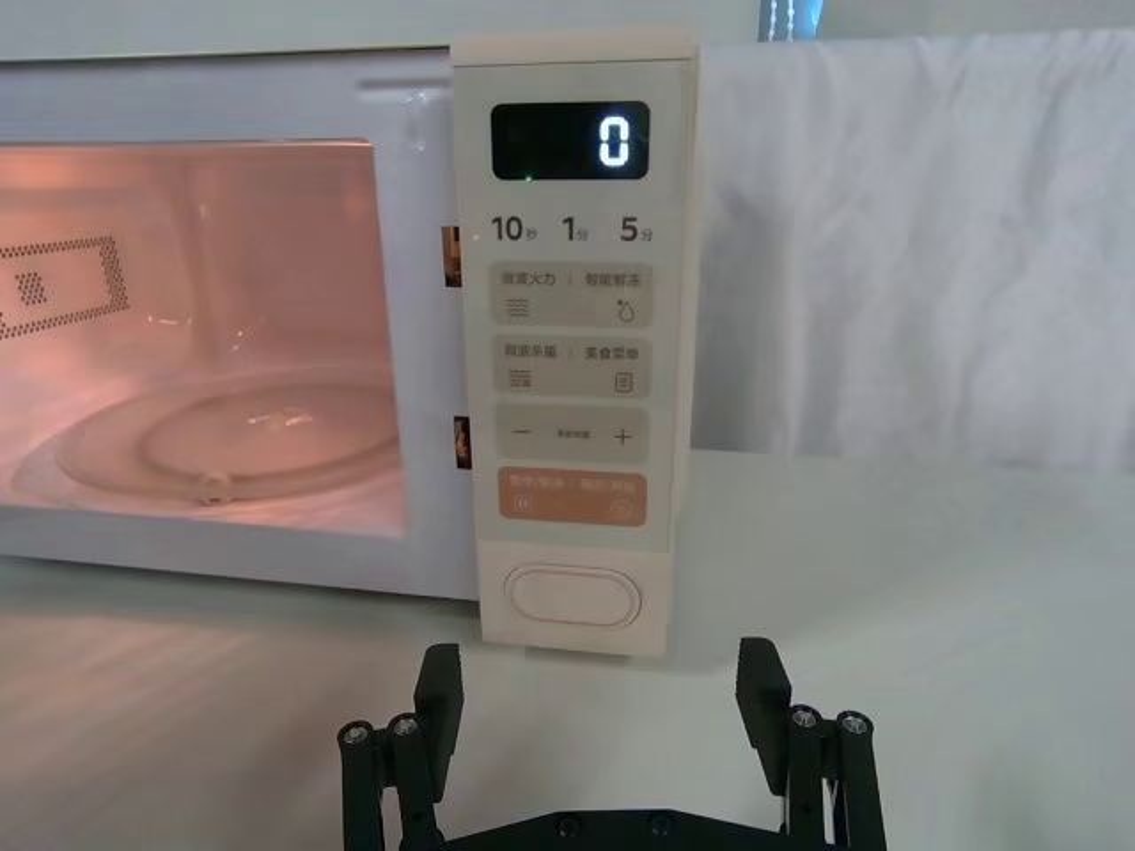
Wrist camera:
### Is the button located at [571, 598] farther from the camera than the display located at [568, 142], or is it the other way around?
button

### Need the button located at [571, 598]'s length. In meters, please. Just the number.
0.057

